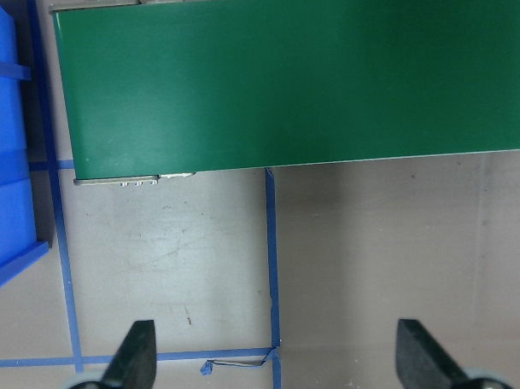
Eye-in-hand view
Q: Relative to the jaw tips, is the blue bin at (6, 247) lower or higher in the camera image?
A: Higher
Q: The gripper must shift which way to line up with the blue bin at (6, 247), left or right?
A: Left
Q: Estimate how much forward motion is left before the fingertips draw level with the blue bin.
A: Approx. 0.22 m
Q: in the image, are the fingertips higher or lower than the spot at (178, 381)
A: Higher
